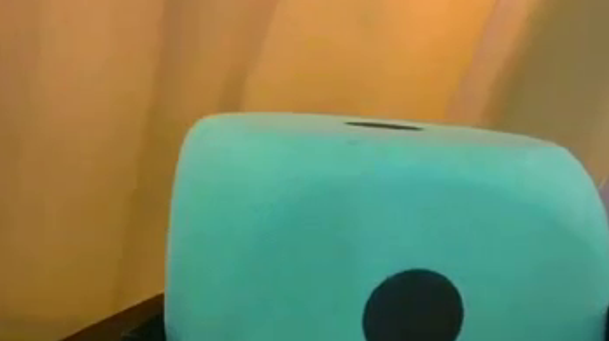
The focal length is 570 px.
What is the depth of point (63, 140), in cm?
15.8
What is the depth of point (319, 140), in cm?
8.8
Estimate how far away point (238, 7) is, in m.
0.163
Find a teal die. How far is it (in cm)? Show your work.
Location: (389, 282)
Edge pixels: (167, 319), (604, 319)
Size in pixels = 604 - 167 = 437 px
Physical size ≈ 7.3 cm
Depth = focal length · physical size / size in pixels = 570 · 7.3 / 437 = 9.5 cm
